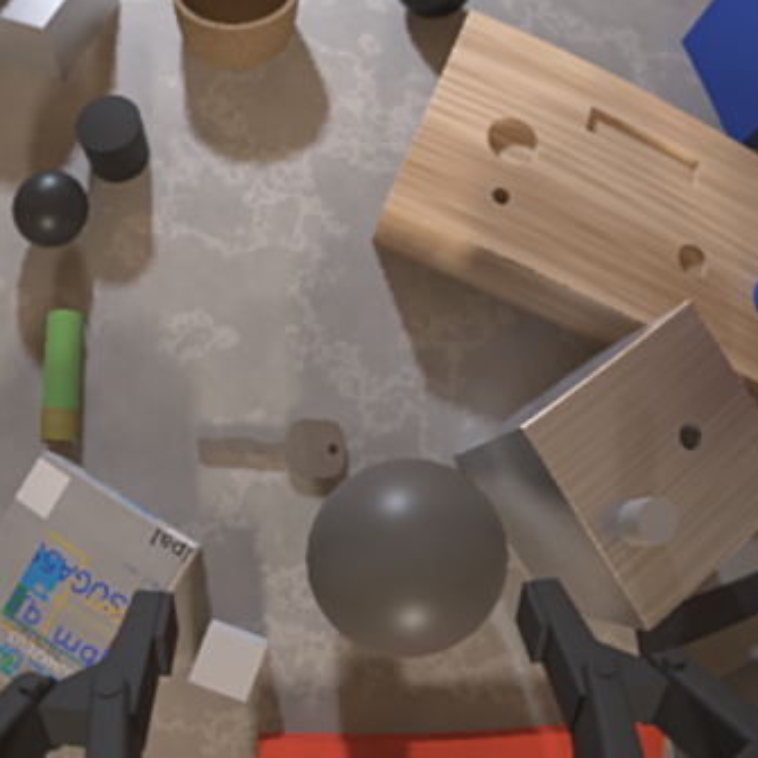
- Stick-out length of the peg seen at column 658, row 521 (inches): 0.5
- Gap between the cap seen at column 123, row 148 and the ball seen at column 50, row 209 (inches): 0.4
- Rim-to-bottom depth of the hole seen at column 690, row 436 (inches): 0.3
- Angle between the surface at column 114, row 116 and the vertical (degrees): 90
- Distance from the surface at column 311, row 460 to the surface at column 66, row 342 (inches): 4.0
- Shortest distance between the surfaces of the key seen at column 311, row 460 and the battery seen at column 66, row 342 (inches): 1.8
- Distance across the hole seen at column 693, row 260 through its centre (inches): 0.6
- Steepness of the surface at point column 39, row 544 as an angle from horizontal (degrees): 0
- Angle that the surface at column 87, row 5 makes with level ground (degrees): 90
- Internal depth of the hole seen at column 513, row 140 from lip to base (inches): 0.2
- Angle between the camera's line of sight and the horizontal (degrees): 75
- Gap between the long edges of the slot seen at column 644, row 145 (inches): 0.5
